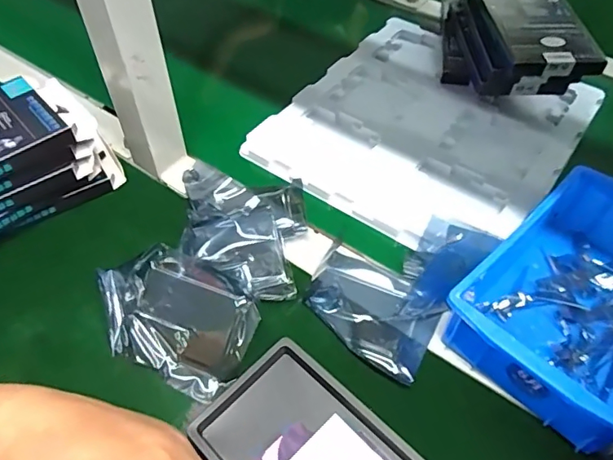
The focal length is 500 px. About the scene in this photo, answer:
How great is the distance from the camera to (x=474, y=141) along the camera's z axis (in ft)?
1.77

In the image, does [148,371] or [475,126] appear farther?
[475,126]

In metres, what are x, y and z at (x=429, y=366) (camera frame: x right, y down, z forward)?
(0.092, 0.102, 0.376)

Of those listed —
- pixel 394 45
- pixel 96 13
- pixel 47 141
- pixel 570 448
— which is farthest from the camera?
pixel 96 13

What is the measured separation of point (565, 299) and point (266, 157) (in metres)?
0.30

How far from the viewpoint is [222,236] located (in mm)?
423

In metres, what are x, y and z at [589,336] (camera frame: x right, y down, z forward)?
(0.214, 0.080, 0.383)

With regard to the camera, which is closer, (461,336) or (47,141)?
(461,336)

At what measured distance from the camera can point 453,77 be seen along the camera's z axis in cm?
58.0

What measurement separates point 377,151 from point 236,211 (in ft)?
0.56

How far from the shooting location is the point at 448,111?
56.0cm

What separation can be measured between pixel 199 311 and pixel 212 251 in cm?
5.1

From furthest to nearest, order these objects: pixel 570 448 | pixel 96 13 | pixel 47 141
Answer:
pixel 96 13 > pixel 47 141 > pixel 570 448

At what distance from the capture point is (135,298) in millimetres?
391

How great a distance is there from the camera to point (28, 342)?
383mm

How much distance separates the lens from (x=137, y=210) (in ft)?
1.53

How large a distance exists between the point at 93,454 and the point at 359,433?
0.17 m

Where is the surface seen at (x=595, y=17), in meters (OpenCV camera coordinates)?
(0.427, -0.314, 0.750)

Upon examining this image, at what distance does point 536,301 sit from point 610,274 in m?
0.08

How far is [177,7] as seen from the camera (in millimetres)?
790

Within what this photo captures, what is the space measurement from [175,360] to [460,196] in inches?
11.99

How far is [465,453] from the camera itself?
341 mm

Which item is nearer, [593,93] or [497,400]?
[497,400]
